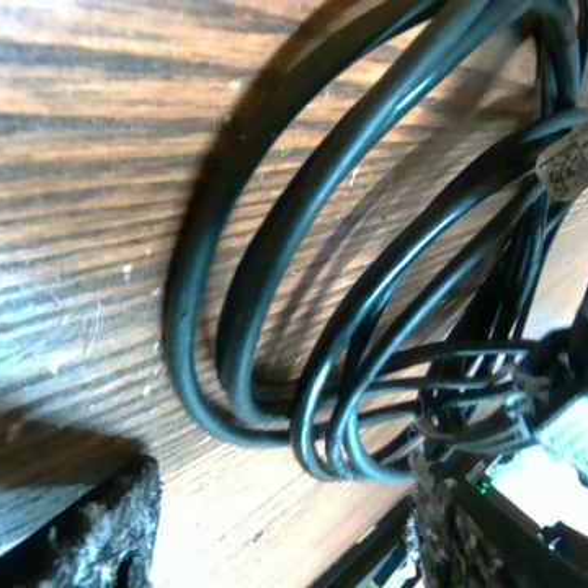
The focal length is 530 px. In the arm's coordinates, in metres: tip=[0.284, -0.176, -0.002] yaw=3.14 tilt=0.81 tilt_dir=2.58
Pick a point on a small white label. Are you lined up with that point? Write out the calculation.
Small white label: at (561, 164)
Where the gripper would land if it went straight down: (232, 425)
Offset right in the image ≈ 0.071 m
Offset up in the image ≈ 0.035 m
Image right, in the arm's axes = (cos(yaw), sin(yaw)) = (cos(3.14), sin(3.14)) = (-1.000, 0.002)
Image up, in the arm's axes = (-sin(yaw), cos(yaw)) = (-0.002, -1.000)
Move = offset right × image right + offset up × image up = 0.071 × (-1.000, 0.002) + 0.035 × (-0.002, -1.000) = (-0.071, -0.035) m
New position = tip + move = (0.284, -0.176) + (-0.071, -0.035) = (0.213, -0.211) m
Distance to move = √((-0.071)² + (-0.035)²) = 0.079 m
Lined up (within 0.02 m)? 0.079 ≥ 0.02, so no
